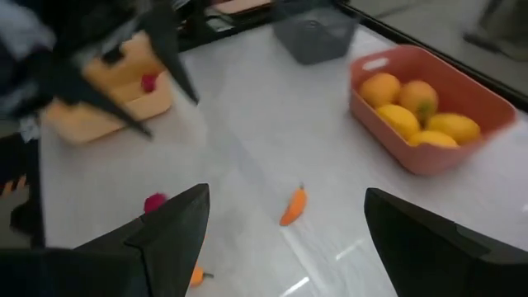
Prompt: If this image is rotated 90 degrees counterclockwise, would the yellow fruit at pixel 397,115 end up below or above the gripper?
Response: above

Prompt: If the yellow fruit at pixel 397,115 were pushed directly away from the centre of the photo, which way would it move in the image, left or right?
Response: right

